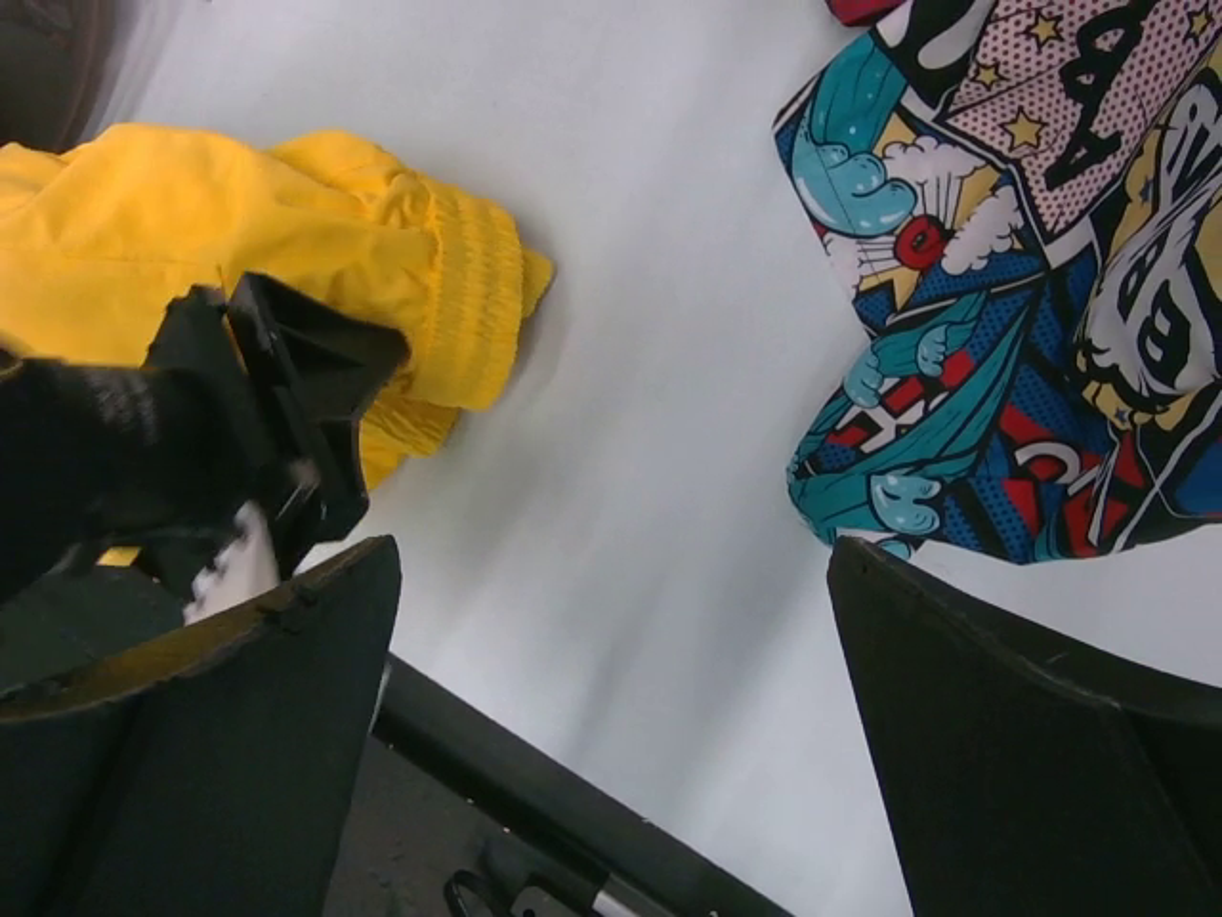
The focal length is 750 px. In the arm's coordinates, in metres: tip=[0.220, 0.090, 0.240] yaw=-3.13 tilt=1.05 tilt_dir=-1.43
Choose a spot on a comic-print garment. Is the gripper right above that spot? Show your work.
Comic-print garment: at (1003, 163)
Going straight down, the gripper lands at: (720, 564)
Offset right in the picture ≈ 0.140 m
Offset up in the picture ≈ 0.187 m
Picture right, in the arm's axes = (cos(yaw), sin(yaw)) = (cos(-3.13), sin(-3.13)) = (-1.000, -0.012)
Picture up, in the arm's axes = (-sin(yaw), cos(yaw)) = (0.012, -1.000)
Move = offset right × picture right + offset up × picture up = 0.140 × (-1.000, -0.012) + 0.187 × (0.012, -1.000) = (-0.138, -0.189) m
New position = tip + move = (0.220, 0.090) + (-0.138, -0.189) = (0.082, -0.099) m
Distance to move = √((-0.138)² + (-0.189)²) = 0.234 m
Lined up (within 0.02 m)? 0.234 ≥ 0.02, so no
